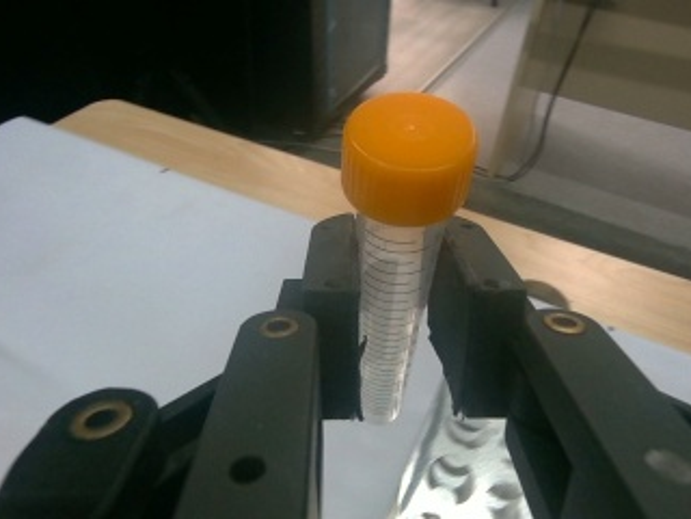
the surface at (247, 148) observed depth: 51.2 cm
foreground pick, the surface at (553, 398) vs the surface at (391, 89): the surface at (553, 398)
the surface at (143, 176) z-depth: 43.8 cm
the surface at (592, 87) range from camera: 126.9 cm
the surface at (391, 89)–the surface at (329, 336) distance: 216.7 cm
the surface at (655, 357) camera distance: 30.6 cm
distance camera to the surface at (329, 336): 7.8 cm
